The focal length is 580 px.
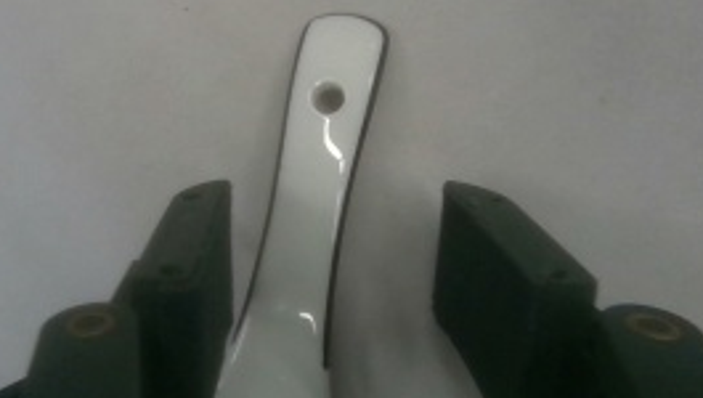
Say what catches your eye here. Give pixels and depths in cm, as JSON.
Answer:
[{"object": "white ceramic spoon", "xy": [314, 266], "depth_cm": 11.9}]

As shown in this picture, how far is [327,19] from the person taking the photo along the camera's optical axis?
12.0cm

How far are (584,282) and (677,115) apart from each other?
62 mm

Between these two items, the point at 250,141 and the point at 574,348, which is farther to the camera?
the point at 250,141

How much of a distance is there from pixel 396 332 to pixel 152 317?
0.204 ft

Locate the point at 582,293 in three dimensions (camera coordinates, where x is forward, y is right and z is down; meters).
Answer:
(0.072, 0.027, 0.011)

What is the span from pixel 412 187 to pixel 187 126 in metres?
0.05

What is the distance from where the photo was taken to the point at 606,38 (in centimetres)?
11.8

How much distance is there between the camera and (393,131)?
0.392 feet

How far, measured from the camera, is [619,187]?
118 millimetres

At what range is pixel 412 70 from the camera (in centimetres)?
11.9

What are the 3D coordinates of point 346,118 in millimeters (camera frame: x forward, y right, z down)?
(120, -1, -17)

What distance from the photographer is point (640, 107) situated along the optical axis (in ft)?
0.39

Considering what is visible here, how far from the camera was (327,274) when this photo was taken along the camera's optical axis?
119 mm

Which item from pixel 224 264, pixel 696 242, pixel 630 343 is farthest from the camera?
pixel 696 242

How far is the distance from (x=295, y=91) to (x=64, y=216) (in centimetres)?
5.8

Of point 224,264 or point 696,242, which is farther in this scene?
point 696,242

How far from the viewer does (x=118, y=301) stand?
0.07 meters
